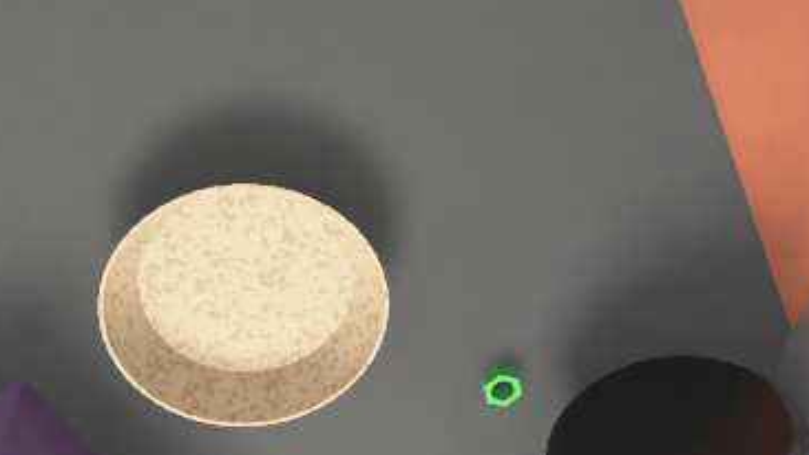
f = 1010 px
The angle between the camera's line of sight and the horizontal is 60 degrees.
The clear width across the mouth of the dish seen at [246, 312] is 0.067m.
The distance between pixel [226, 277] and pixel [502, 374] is 0.080m.
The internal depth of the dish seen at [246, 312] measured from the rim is 0.012m.
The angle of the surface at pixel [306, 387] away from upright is 29 degrees.
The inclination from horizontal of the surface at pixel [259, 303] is 0 degrees.
